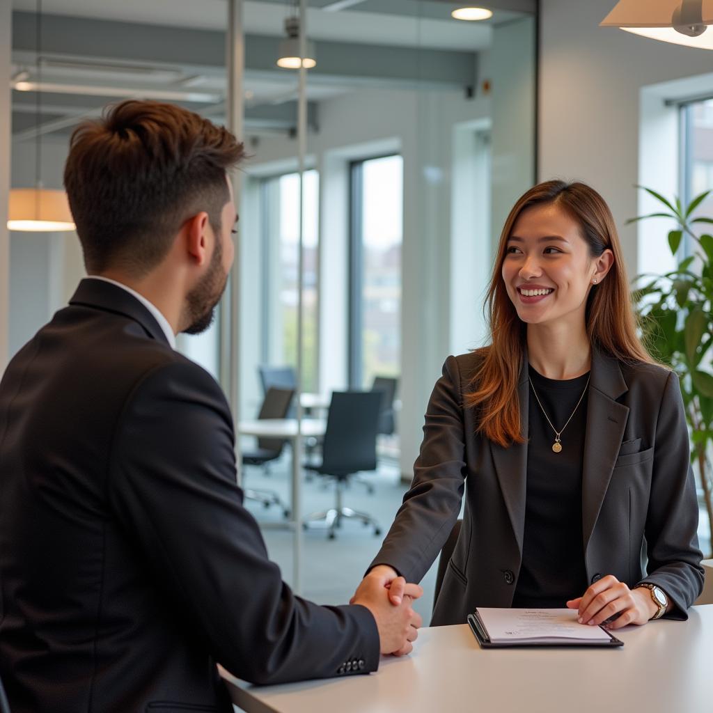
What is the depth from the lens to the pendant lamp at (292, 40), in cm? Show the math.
Opposite edges: (296, 16), (296, 70)
Actual span across the line of sight ≈ 25.6 cm
Span in the image = 70 - 16 = 54 px
Focal length ≈ 990 px
Distance = focal length × actual span / span in the image = 990 × 25.6 / 54 = 469.3 cm
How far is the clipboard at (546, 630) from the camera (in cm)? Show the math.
Opposite edges: (473, 635), (615, 636)
Actual span across the line of sight ≈ 23.3 cm
Span in the image = √((615 - 473)² + (636 - 635)²) = 142 px
Distance = focal length × actual span / span in the image = 990 × 23.3 / 142 = 162.4 cm
